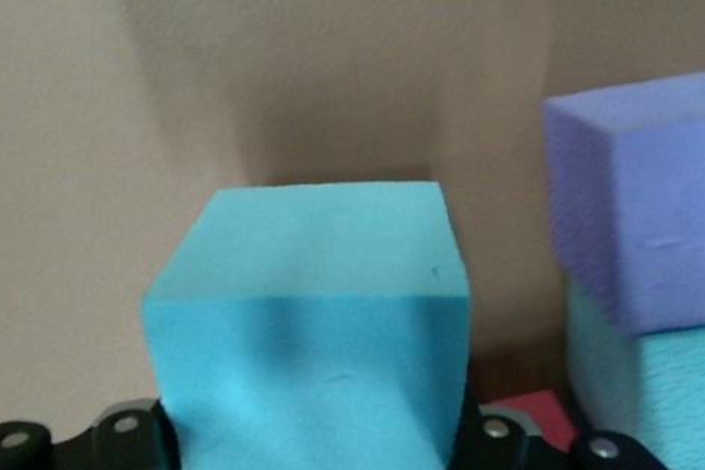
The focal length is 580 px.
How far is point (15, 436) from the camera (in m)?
0.11
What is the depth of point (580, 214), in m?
0.17
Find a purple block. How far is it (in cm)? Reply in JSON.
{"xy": [693, 180], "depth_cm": 14.6}
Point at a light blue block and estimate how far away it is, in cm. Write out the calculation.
Pixel: (307, 311)
Edge pixels: (150, 353), (466, 353)
Size in the image = 466 - 150 = 316 px
True size ≈ 6.0 cm
Distance from the camera = focal length × true size / size in the image = 580 × 6.0 / 316 = 11.0 cm
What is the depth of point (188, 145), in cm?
19.0
